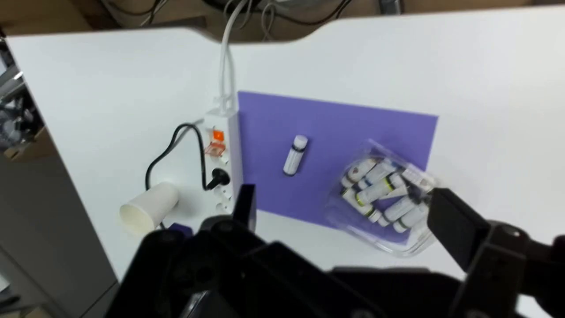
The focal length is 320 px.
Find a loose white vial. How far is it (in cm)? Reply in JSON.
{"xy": [296, 155], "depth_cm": 55.9}
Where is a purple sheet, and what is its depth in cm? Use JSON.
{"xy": [282, 119], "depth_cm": 56.2}
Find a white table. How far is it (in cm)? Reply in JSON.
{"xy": [494, 80], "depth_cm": 42.9}
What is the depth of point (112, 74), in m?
0.652
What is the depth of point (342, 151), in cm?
55.1
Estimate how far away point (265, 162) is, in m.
0.619
